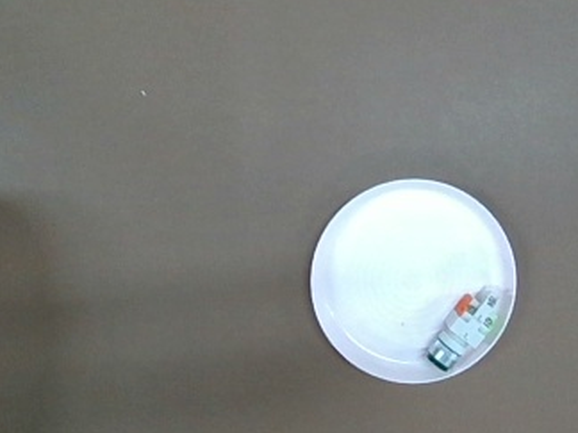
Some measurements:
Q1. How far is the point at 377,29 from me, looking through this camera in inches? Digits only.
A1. 24.4

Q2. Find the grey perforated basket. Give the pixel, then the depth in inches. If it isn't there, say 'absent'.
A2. absent

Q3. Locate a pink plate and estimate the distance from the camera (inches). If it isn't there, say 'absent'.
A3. 386,255, 24.6 inches

